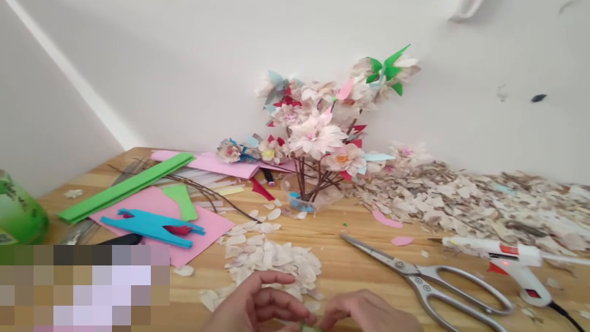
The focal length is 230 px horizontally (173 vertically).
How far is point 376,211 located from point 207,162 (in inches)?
14.88

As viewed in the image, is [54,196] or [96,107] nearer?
[54,196]

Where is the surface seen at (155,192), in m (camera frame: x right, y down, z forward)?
(-0.255, 0.065, 0.425)

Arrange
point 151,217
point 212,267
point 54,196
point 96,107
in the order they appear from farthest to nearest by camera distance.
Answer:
1. point 96,107
2. point 54,196
3. point 151,217
4. point 212,267

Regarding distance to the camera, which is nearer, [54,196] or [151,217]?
[151,217]

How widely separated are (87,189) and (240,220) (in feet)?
1.007

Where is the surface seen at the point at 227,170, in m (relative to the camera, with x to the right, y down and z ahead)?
(-0.145, 0.012, 0.499)

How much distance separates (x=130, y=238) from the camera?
0.338 meters

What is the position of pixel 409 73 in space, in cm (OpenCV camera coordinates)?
(18.3, -19.7, 36.9)

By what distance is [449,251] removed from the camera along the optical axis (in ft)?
1.152

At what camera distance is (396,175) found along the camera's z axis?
22.08 inches

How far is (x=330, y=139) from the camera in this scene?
33.8cm

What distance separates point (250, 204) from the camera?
43.2 cm

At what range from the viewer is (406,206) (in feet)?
1.464

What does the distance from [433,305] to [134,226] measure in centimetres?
42.3

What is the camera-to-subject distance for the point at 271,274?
0.777 feet

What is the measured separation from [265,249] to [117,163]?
17.03 inches

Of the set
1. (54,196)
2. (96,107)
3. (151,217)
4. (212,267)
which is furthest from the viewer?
(96,107)

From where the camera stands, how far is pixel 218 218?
0.389 m

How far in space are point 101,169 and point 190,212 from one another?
0.277 m

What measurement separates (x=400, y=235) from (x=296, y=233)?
0.177 meters

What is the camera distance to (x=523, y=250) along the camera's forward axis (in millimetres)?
286

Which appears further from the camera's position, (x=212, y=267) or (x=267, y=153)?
(x=267, y=153)
